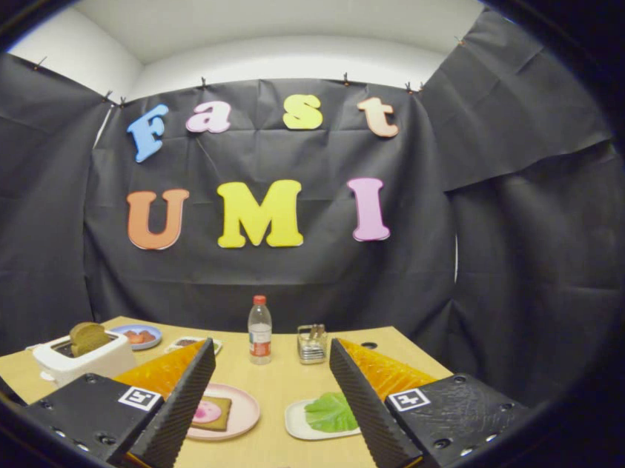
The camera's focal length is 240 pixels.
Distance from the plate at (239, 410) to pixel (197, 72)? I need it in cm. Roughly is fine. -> Straight line: 184 centimeters.
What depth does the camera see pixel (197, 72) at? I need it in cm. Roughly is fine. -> The camera is 103 centimeters from pixel (197, 72).
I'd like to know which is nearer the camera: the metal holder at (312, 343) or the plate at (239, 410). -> The plate is the nearer one.
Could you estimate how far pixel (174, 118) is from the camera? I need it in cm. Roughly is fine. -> Roughly 96 centimeters from the viewpoint.
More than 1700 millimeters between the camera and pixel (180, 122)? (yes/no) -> no
